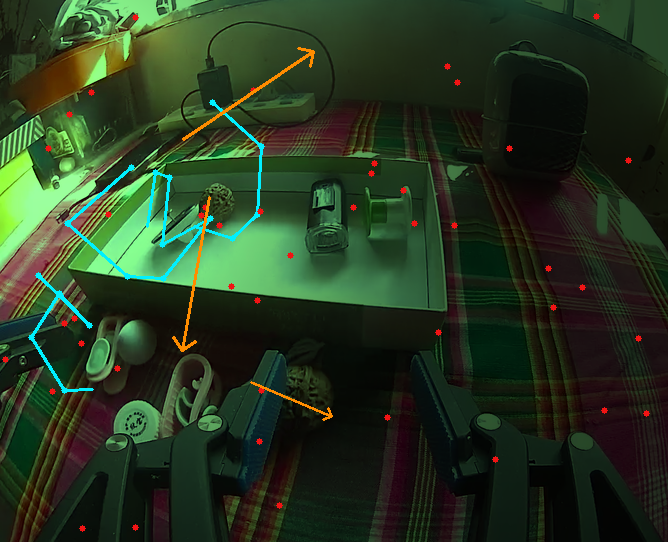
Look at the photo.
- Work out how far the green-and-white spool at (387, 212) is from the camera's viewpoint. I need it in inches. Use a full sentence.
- The camera sees the green-and-white spool at (387, 212) at a depth of 8.3 inches.
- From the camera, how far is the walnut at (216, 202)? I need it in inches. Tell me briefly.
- The depth of the walnut at (216, 202) is 9.3 inches.
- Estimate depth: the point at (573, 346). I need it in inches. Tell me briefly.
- The point at (573, 346) is at a depth of 6.0 inches.
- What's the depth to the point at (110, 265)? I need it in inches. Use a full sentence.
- From where the picture was taken, the point at (110, 265) is about 8.5 inches away.
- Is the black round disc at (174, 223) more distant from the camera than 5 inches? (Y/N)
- Y
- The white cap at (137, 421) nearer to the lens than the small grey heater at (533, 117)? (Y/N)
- Y
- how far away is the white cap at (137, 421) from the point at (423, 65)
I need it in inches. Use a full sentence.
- The distance from the point at (423, 65) to the white cap at (137, 421) is 21.9 inches.
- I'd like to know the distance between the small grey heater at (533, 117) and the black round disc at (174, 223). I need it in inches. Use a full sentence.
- The black round disc at (174, 223) lies at a distance from the small grey heater at (533, 117) of about 12.6 inches.
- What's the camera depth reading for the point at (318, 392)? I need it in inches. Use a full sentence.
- Measured from the camera, the point at (318, 392) is 5.1 inches away.
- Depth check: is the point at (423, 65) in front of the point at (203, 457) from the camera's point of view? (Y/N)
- N
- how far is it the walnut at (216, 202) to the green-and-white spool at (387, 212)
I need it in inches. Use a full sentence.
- The distance from the walnut at (216, 202) to the green-and-white spool at (387, 212) is 5.1 inches.
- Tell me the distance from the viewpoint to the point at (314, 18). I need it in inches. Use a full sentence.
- In camera coordinates, the point at (314, 18) has a depth of 16.1 inches.
